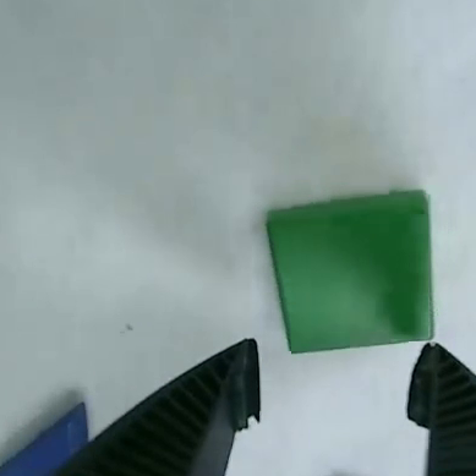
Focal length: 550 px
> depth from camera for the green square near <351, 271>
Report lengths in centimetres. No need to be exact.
The camera sees the green square near <351, 271> at a depth of 14 centimetres.
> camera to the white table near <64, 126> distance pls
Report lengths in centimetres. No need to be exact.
In this image, the depth of the white table near <64, 126> is roughly 13 centimetres.
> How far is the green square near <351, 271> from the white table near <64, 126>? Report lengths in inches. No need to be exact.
The segment joining the green square near <351, 271> and the white table near <64, 126> has a length of 3 inches.
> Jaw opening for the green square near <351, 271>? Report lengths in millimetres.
The real-world width of the green square near <351, 271> is close to 38 millimetres.
